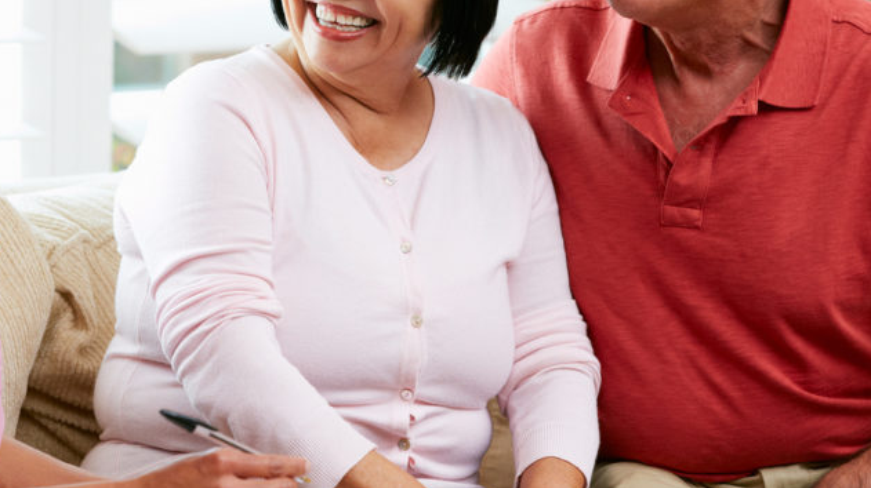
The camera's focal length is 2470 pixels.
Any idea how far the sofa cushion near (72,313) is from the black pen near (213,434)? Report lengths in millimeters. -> About 612 mm, straight-line.
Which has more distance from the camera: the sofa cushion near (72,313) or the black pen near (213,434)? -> The sofa cushion, by depth.
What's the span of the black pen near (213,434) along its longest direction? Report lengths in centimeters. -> 13.5 cm, roughly.
